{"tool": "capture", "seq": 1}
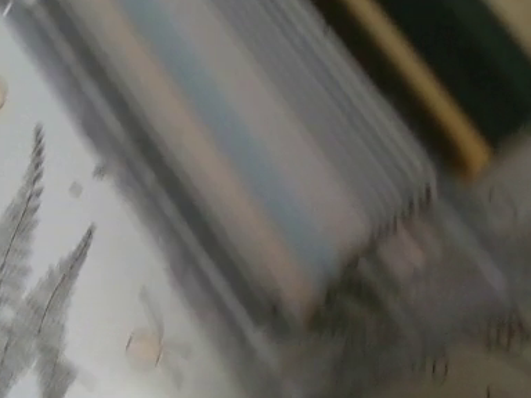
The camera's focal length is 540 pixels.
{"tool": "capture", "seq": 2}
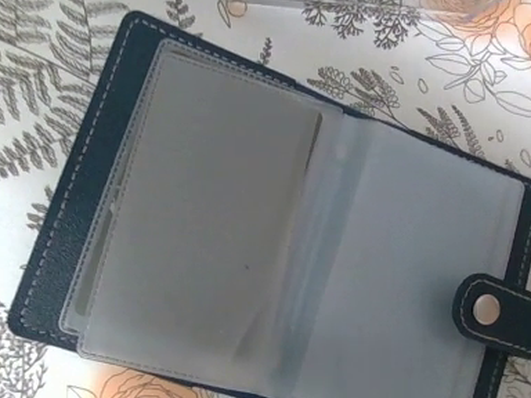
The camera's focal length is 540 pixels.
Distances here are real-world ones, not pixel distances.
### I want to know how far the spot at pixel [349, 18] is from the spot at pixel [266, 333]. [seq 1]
Just about 6cm.

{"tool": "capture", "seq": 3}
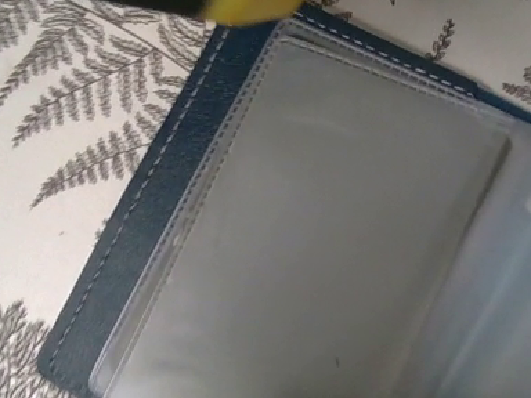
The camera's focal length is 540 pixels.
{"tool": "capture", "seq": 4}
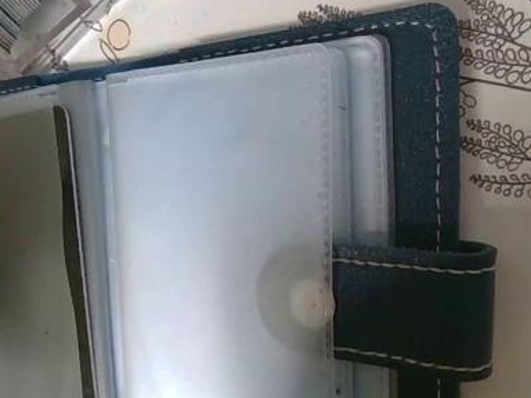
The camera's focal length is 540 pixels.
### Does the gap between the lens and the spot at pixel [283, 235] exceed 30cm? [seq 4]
No

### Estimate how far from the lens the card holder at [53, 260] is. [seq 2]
Roughly 16cm.

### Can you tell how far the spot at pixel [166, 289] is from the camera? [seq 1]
Close to 12cm.

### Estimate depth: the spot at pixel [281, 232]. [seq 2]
17cm, roughly.

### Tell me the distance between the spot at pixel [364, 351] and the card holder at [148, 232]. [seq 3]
I get 6cm.

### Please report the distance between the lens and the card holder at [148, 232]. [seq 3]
Approximately 13cm.

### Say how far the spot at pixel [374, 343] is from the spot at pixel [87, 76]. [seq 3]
It comes to 10cm.

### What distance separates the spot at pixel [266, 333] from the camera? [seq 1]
11cm from the camera.

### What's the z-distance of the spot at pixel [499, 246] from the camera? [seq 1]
About 10cm.

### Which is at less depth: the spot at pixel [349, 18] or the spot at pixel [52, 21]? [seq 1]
The spot at pixel [349, 18], I think.

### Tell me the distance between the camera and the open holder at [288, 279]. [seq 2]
17cm from the camera.

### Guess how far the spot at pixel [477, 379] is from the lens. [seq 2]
Around 18cm.

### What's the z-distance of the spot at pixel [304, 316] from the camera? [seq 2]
17cm or so.

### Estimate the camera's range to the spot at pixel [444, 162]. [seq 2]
It's about 19cm away.

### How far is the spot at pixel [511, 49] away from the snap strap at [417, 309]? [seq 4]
I'd say 5cm.

